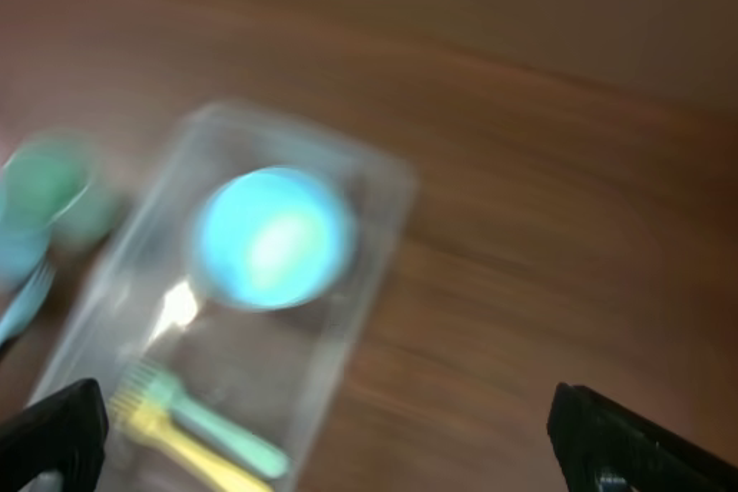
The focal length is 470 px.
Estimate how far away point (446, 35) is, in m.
0.514
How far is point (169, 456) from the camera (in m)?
0.389
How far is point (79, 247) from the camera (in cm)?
45.2
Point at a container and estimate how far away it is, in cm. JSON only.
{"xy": [255, 362], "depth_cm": 41.3}
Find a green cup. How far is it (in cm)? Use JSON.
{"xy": [39, 162], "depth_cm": 40.9}
